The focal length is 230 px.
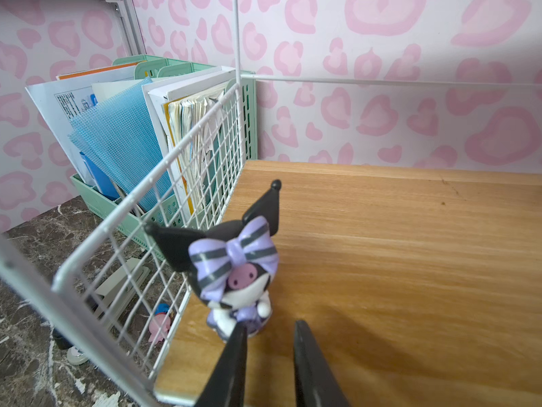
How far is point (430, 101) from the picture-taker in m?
0.330

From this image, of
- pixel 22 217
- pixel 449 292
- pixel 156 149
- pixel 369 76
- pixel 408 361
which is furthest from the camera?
pixel 22 217

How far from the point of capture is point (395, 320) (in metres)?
0.115

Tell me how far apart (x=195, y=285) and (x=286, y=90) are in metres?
0.430

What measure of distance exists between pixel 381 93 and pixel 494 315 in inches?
12.90

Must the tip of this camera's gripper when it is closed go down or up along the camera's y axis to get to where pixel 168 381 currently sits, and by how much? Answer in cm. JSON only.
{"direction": "down", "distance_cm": 2.1}

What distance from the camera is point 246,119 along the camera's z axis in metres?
0.446

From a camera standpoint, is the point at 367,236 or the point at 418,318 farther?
the point at 367,236

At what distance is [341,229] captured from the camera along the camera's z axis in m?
0.164

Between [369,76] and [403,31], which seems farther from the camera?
[369,76]

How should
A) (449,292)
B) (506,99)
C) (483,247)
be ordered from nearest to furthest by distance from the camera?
(449,292) < (483,247) < (506,99)

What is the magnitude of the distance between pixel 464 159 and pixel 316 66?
0.876 ft

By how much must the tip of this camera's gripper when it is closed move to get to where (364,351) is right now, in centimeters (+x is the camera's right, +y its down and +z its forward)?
(4.3, 1.3, 1.0)

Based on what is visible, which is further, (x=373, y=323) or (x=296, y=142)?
(x=296, y=142)

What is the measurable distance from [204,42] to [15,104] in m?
0.420

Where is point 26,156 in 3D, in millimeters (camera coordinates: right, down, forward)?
(-564, -101, 518)

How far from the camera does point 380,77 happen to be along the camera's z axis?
350 mm

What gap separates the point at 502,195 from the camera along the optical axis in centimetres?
19.0

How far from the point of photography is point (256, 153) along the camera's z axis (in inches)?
20.21

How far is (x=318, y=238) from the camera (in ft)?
0.514

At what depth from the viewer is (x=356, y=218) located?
0.172 metres

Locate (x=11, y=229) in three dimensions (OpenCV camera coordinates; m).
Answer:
(-0.617, 0.057, 0.533)

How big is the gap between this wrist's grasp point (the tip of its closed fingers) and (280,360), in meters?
0.018

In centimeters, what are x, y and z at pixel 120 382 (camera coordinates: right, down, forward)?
(-5.4, 6.0, 8.1)

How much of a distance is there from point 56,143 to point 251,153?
49.1 cm

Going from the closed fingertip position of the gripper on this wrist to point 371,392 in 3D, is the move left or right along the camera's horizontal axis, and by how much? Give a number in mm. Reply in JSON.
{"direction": "right", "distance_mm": 42}
